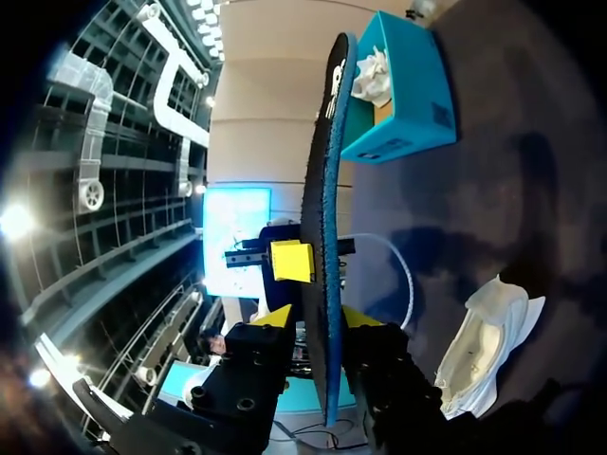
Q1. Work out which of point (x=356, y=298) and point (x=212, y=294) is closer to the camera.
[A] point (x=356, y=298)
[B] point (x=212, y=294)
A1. [A] point (x=356, y=298)

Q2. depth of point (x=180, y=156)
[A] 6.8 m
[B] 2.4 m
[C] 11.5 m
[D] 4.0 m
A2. [D] 4.0 m

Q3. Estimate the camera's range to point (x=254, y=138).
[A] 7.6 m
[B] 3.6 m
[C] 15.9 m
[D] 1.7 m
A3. [D] 1.7 m

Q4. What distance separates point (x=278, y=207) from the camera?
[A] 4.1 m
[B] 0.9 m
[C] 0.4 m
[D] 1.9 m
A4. [D] 1.9 m

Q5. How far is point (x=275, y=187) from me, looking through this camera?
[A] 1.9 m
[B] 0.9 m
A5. [A] 1.9 m

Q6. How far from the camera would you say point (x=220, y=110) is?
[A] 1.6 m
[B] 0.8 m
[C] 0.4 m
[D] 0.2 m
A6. [A] 1.6 m

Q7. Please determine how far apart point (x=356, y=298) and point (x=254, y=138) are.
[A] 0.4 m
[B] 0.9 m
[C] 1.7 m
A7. [C] 1.7 m

